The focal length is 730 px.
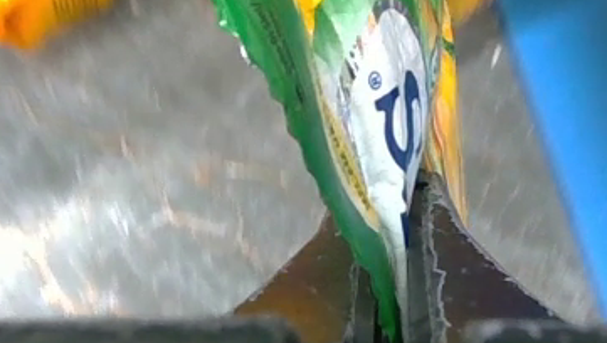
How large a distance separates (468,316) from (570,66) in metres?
0.414

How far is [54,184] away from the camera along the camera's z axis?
0.393 metres

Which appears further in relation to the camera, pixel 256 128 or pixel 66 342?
pixel 256 128

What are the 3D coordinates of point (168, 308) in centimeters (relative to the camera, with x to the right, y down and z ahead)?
(-6.6, 6.8, 38.5)

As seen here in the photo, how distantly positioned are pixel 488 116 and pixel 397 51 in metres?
0.346

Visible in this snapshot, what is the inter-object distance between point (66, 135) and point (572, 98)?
29.9 centimetres

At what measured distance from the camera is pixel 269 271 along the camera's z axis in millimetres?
398

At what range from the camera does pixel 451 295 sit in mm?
84

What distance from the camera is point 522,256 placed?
42.4 cm

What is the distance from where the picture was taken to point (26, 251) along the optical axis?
0.382 meters

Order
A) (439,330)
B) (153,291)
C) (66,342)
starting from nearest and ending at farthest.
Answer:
1. (66,342)
2. (439,330)
3. (153,291)

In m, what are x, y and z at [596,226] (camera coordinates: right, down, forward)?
(0.177, 0.034, 0.425)

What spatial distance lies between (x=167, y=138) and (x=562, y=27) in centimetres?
26.0

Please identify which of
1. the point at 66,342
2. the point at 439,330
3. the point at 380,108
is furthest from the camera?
the point at 380,108

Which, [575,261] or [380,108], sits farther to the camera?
[575,261]

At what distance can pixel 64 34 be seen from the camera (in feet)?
1.357

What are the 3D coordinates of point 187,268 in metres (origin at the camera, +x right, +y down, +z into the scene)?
(-0.058, 0.049, 0.392)

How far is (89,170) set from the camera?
1.303 ft

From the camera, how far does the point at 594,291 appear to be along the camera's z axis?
1.389ft

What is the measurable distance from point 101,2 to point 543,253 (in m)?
0.288

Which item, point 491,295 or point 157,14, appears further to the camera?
point 157,14

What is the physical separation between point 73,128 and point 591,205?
0.299 m

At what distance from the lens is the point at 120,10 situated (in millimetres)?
422
